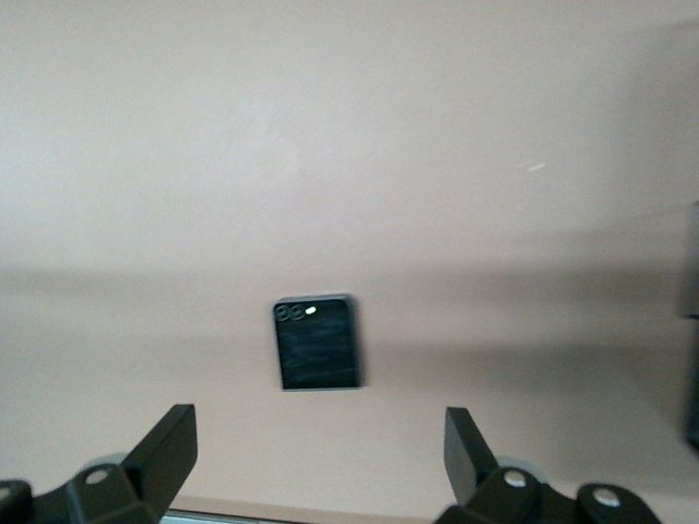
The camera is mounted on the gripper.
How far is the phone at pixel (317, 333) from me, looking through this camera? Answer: 378 millimetres
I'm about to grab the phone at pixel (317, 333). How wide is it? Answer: 74 millimetres
